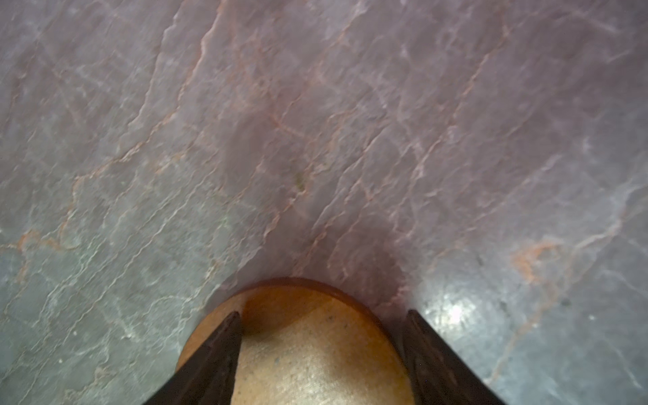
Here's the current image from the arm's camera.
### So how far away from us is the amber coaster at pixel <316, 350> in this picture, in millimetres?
96 millimetres.

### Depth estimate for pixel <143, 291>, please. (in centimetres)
It's about 11.8 centimetres away.

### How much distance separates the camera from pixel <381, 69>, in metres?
0.101 metres from the camera.

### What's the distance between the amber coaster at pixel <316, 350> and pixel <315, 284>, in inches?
Roughly 1.0 inches in a straight line.

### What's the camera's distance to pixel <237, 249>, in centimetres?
Roughly 11.1 centimetres.

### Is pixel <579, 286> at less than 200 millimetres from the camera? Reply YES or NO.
YES

